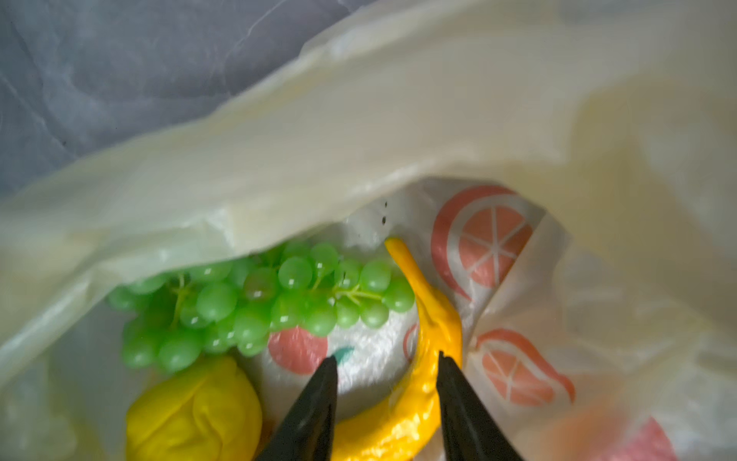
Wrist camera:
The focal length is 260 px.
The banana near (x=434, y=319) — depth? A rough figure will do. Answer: roughly 141 millimeters
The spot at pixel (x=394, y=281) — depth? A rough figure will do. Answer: roughly 152 millimeters
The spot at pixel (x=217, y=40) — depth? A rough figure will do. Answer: roughly 179 millimeters
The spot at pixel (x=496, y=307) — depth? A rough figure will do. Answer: roughly 149 millimeters
